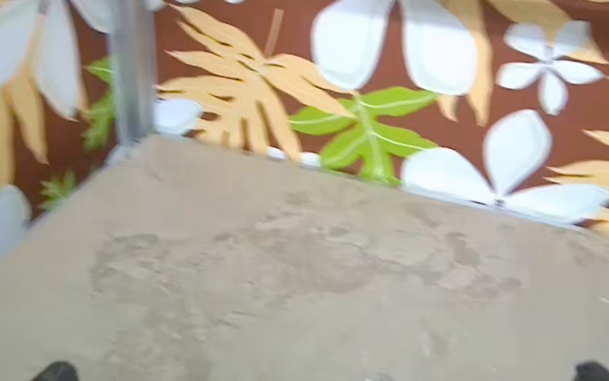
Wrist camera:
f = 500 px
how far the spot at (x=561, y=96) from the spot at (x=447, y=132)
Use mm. My estimate is 127 mm.
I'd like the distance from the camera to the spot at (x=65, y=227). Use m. Maybe 0.500 m.
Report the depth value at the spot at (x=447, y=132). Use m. The spot at (x=447, y=132) sits about 0.573 m away.
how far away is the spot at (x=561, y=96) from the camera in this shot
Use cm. Estimated at 51.2 cm.
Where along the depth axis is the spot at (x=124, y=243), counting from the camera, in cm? I'd say 48.6 cm.
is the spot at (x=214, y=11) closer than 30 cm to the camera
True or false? false
